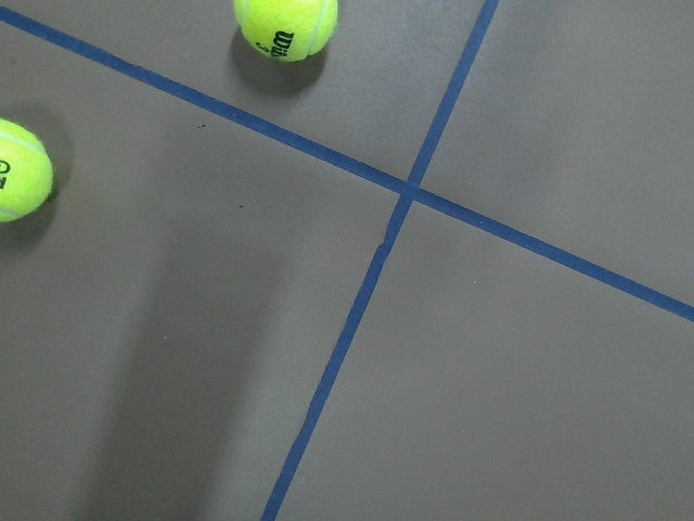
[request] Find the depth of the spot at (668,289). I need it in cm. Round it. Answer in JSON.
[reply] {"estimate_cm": 38}
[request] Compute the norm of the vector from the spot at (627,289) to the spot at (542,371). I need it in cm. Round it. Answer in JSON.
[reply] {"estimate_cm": 9}
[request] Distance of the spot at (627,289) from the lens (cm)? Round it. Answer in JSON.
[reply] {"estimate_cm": 38}
